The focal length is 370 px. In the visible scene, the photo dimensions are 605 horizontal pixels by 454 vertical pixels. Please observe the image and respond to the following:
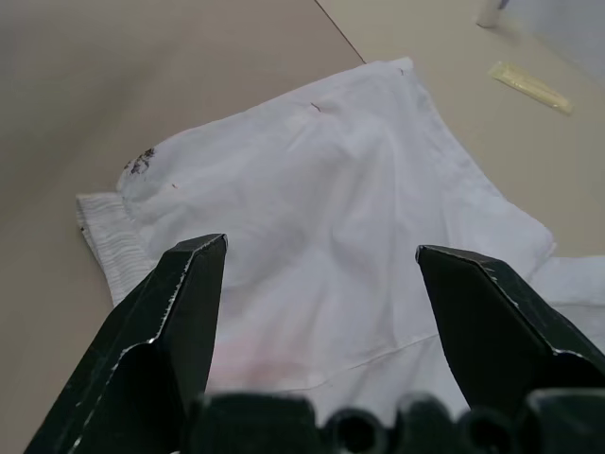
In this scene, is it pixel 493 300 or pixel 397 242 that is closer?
pixel 493 300

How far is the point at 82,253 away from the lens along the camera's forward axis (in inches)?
8.62

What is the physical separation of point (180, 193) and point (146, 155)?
4.6cm

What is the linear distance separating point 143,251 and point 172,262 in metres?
0.17

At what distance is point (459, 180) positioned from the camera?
1.078ft

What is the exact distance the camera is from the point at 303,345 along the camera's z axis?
207mm

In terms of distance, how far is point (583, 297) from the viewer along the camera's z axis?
0.26 metres

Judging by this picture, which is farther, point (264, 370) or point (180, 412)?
point (264, 370)

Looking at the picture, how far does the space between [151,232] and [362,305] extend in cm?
14.0

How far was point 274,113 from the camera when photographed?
0.32 m

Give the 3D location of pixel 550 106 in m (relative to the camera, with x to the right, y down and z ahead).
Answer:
(0.334, -0.158, 0.487)

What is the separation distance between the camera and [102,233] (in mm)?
228

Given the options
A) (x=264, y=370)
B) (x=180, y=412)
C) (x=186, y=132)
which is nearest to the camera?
(x=180, y=412)

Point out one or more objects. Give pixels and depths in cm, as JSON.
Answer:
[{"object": "shorts", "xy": [141, 161], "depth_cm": 27.2}]

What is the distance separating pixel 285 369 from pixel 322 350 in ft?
0.08

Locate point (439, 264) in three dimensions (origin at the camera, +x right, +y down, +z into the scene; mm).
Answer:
(34, 10, 91)

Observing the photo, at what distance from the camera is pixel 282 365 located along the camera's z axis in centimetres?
20.0

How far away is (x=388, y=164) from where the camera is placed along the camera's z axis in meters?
0.32
